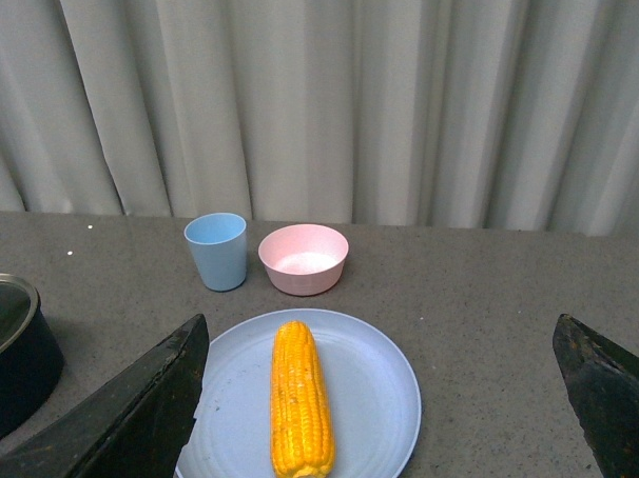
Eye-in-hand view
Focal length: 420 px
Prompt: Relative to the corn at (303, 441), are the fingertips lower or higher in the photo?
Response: higher

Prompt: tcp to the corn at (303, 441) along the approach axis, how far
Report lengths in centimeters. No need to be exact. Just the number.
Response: 12

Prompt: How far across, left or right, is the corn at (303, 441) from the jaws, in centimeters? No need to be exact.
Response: 3 left

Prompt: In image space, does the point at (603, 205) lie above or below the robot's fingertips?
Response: above

